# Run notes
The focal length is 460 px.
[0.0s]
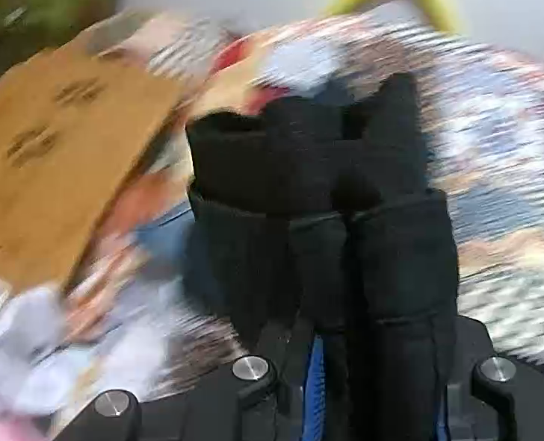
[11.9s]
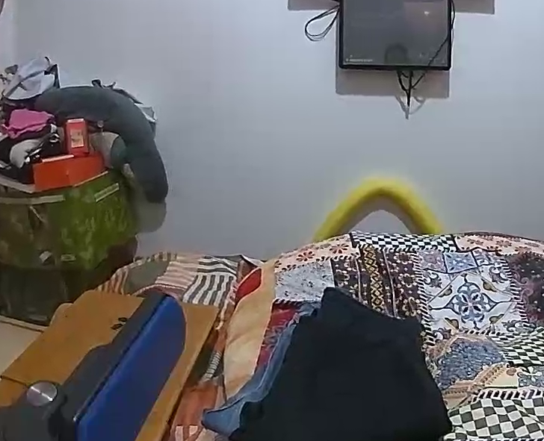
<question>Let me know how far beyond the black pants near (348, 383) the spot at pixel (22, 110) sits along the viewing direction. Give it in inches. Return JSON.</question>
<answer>{"result_in": 36.8}</answer>
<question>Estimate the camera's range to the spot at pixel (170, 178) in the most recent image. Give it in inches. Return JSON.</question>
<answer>{"result_in": 72.6}</answer>
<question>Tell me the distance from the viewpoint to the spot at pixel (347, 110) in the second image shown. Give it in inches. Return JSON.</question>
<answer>{"result_in": 64.3}</answer>
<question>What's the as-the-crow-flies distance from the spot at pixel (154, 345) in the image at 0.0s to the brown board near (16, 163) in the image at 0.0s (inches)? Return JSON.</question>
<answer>{"result_in": 13.6}</answer>
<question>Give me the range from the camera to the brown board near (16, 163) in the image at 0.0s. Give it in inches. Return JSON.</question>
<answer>{"result_in": 21.6}</answer>
